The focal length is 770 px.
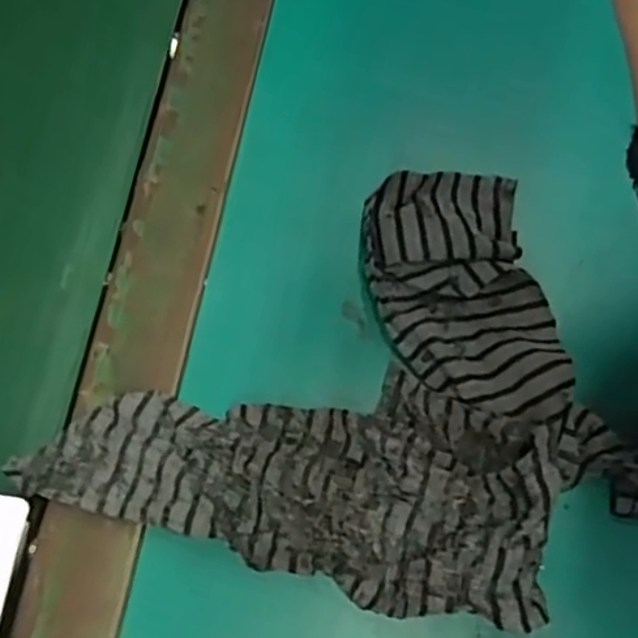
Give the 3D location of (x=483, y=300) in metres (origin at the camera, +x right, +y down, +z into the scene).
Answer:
(0.083, -0.009, 0.387)

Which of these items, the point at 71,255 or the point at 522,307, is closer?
the point at 522,307

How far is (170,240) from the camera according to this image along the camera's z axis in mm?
412

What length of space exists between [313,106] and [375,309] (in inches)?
6.49

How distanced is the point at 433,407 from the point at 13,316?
0.752 ft

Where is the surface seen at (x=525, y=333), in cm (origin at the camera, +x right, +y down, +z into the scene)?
(10.3, 0.7, 38.2)

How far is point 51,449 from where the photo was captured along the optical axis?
0.38 m

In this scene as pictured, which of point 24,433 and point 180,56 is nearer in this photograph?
point 24,433

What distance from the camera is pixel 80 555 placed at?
14.35 inches

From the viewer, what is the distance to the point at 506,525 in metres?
0.32

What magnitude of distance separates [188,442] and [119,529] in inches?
2.03

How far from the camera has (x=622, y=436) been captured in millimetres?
350

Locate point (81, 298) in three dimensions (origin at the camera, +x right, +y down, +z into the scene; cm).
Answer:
(-12.7, -1.1, 42.0)

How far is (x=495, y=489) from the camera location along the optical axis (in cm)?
33.8

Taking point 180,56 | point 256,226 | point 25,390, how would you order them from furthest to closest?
point 256,226
point 180,56
point 25,390

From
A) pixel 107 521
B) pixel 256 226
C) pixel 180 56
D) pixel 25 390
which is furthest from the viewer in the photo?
pixel 256 226

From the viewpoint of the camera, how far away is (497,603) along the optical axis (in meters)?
0.30

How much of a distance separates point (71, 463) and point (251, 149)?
0.783ft

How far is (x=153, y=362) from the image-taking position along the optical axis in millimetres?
390

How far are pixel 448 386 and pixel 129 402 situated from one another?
0.16 meters

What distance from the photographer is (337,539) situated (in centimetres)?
34.5

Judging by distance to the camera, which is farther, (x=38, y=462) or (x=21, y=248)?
(x=21, y=248)
